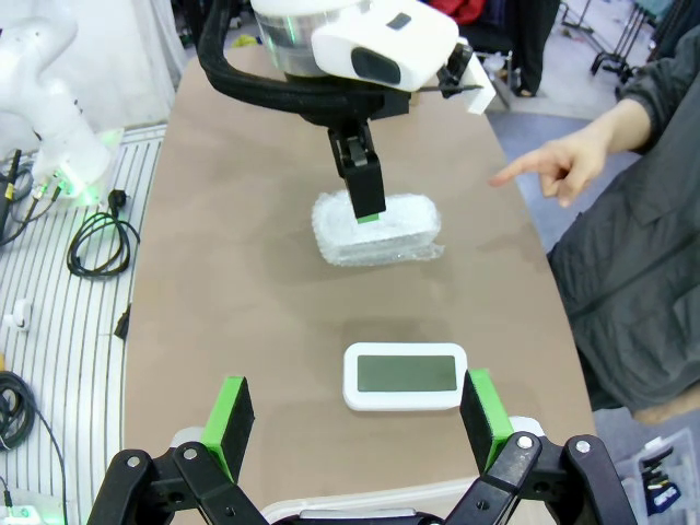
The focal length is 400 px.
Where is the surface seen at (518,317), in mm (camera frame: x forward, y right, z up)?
(501, 226, -62)

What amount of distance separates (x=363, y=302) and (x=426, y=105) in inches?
16.50

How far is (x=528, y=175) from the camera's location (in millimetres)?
1853

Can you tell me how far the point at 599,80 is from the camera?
7.996 ft

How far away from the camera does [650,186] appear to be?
0.44m

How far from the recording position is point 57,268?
654mm

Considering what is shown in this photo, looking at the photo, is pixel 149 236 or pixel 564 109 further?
pixel 564 109

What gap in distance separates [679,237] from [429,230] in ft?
1.14

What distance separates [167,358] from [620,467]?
1.55 metres

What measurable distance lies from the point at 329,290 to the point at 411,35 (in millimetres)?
350

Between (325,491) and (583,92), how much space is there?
297.5 cm

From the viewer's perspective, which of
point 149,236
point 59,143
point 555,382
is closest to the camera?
point 555,382

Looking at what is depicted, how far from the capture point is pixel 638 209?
0.46 metres

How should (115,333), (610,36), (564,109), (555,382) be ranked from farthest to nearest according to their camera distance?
(610,36) → (564,109) → (115,333) → (555,382)

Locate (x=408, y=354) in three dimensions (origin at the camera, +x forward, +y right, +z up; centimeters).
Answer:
(42.7, 6.3, -9.1)

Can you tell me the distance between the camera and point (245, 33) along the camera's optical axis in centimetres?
235.3

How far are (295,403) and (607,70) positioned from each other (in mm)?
3574

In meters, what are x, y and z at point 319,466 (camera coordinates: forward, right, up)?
(0.408, -0.034, -0.217)

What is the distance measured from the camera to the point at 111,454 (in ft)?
1.67

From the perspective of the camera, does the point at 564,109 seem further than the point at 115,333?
Yes

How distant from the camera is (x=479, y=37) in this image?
178.0 cm

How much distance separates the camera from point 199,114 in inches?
26.37

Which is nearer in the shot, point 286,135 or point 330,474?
point 330,474
